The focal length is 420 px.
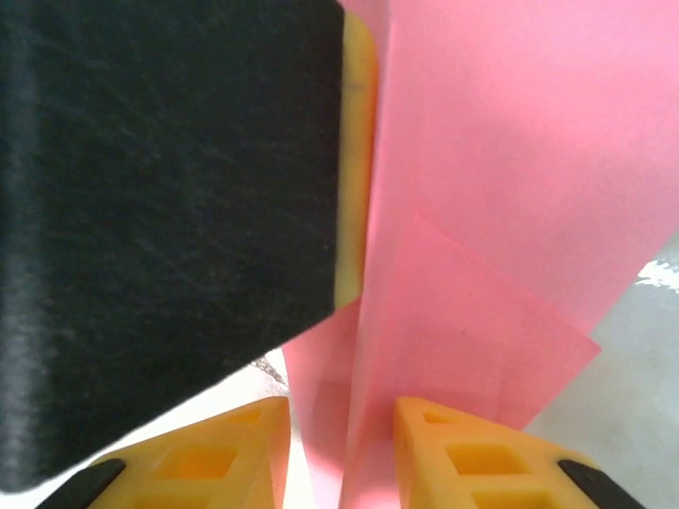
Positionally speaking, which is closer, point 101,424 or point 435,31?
point 101,424

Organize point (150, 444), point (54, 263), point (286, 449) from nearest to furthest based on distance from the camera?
point (54, 263)
point (150, 444)
point (286, 449)

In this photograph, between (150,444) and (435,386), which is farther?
(435,386)

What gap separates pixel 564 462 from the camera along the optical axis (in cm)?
6.2

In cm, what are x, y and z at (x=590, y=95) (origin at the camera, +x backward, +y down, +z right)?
(-7.6, -3.0, 4.6)

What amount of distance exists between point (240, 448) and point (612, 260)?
0.077 metres

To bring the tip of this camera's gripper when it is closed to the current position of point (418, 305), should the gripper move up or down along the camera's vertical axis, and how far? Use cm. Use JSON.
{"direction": "up", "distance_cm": 2.5}

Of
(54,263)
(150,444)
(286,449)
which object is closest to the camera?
(54,263)

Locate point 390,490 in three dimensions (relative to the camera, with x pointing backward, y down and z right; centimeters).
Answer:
(-9.7, 5.4, 1.2)

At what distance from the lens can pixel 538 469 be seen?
0.061m

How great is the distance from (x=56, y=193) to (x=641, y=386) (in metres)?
0.102

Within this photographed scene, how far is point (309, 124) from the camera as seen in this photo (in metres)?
0.050

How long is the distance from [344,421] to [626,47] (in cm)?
9.6

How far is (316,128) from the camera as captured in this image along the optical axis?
0.168 ft

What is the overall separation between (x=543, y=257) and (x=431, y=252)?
2.2 cm

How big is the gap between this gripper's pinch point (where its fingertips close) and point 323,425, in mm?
13

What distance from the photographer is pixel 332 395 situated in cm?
10.1

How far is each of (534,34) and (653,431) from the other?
0.267 feet

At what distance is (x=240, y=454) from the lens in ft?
0.216

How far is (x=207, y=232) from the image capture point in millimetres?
42

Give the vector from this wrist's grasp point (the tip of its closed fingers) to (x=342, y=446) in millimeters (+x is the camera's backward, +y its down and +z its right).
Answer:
(-10, 11, 0)

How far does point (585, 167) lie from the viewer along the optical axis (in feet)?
0.258

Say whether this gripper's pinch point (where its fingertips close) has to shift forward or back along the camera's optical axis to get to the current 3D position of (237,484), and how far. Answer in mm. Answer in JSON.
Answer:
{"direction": "back", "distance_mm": 36}

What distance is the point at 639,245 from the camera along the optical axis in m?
0.079

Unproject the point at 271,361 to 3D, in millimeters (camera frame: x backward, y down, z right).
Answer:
(-105, 26, -17)

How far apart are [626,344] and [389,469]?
0.191 ft

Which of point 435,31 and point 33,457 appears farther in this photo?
point 435,31
